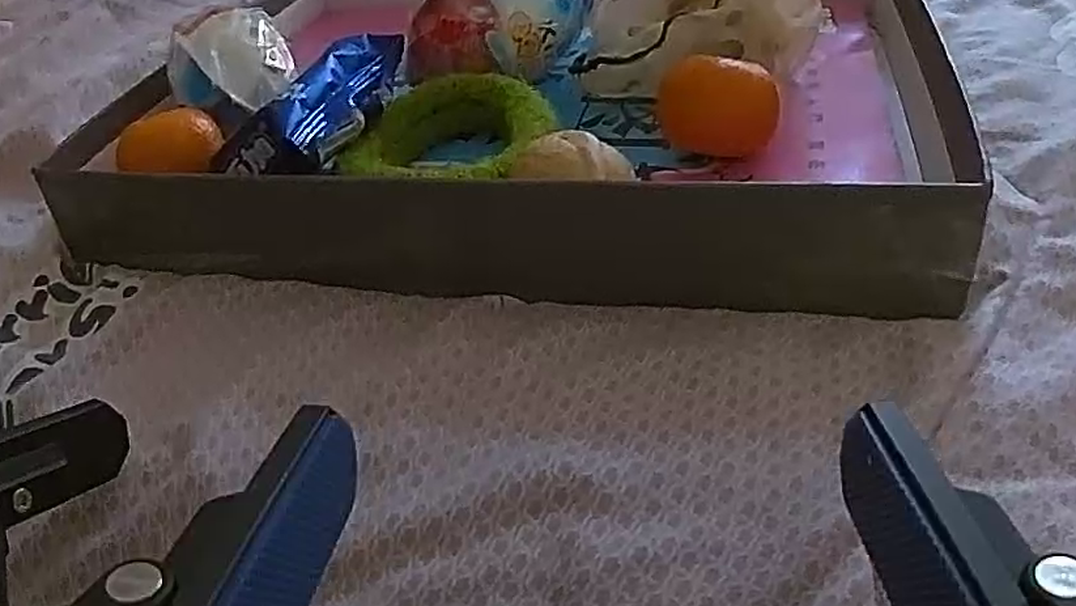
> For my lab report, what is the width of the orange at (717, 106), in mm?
37
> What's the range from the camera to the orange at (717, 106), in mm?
234
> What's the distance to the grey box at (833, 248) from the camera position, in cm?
18.5
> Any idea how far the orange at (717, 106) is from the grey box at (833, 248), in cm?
6.6
